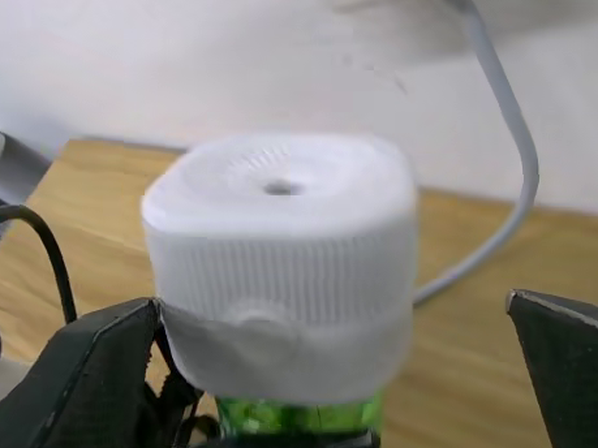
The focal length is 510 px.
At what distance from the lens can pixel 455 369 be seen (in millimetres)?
268

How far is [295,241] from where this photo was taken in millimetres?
89

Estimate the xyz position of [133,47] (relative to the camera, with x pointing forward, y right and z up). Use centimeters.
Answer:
(34.7, -11.2, 11.8)

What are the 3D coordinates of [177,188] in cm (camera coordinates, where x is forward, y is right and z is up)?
(10.3, -2.4, 0.7)

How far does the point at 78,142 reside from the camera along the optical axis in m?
0.567

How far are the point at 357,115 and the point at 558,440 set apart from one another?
0.238 metres

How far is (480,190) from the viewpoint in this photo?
0.307 metres

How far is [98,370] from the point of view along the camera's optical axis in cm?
7.2

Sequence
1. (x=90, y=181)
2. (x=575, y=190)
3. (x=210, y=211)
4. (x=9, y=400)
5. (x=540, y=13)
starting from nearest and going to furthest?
(x=9, y=400), (x=210, y=211), (x=540, y=13), (x=575, y=190), (x=90, y=181)

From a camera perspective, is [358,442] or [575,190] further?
[575,190]

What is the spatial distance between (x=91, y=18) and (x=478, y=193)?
0.892ft

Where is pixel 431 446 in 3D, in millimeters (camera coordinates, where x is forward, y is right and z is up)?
(255, 68, -114)

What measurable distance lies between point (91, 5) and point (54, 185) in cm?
27.5

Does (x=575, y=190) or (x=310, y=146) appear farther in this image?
(x=575, y=190)

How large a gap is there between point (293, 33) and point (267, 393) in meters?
0.211

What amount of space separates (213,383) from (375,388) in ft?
0.113

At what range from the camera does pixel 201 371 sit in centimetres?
10.7

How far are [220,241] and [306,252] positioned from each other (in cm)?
1.6

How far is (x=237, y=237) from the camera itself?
0.091 meters

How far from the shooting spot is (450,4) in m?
0.196

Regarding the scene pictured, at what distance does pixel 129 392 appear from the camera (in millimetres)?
83

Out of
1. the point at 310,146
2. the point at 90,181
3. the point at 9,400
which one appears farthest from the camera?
the point at 90,181

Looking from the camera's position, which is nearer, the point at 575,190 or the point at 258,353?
the point at 258,353
